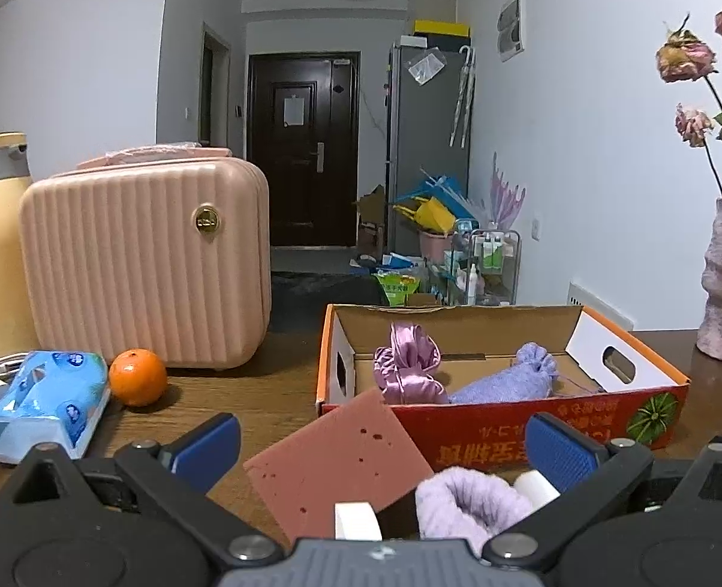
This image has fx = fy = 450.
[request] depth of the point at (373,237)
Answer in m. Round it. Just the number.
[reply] 4.5
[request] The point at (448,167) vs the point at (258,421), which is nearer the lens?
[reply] point at (258,421)
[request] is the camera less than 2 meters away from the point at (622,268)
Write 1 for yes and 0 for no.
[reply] 1
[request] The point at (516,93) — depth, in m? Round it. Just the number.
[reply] 2.0
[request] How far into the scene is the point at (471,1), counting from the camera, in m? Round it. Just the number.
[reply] 2.7
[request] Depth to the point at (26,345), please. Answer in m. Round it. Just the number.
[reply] 0.5
